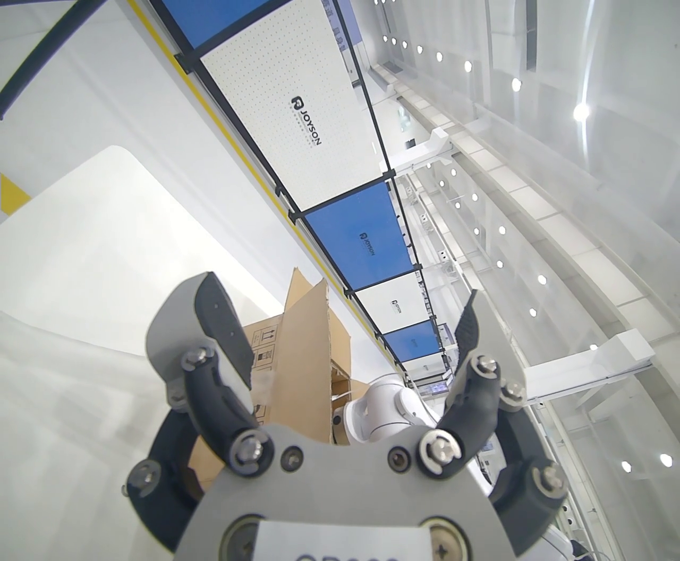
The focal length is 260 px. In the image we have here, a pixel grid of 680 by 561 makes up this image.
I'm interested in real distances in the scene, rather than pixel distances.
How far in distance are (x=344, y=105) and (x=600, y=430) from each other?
30.758 feet

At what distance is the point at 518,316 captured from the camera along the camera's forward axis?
7404 mm

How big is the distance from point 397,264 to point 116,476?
10.926 feet

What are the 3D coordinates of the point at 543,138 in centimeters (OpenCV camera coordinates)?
(454.1, -328.7, 556.6)

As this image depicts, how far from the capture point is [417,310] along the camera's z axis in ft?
13.83

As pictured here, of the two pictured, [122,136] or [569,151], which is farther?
[569,151]

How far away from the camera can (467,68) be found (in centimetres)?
637.0

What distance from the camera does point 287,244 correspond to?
2457mm

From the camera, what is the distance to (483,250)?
8.07 metres

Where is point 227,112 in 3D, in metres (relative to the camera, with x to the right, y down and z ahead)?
(-0.965, -1.364, 1.991)

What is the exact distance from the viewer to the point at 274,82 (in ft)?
6.14

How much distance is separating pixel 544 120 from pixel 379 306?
5.69 metres

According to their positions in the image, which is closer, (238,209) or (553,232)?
(238,209)

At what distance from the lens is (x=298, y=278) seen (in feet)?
1.74

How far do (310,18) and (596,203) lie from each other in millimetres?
6585

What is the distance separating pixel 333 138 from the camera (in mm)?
2207

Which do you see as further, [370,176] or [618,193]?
[618,193]

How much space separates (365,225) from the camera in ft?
9.57

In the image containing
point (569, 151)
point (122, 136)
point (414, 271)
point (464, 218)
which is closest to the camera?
point (122, 136)

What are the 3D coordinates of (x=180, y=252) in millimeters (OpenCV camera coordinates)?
(-318, -55, 476)

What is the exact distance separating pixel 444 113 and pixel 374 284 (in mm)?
7082

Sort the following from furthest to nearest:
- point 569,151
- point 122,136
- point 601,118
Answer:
1. point 569,151
2. point 601,118
3. point 122,136

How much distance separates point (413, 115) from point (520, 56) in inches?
133.29
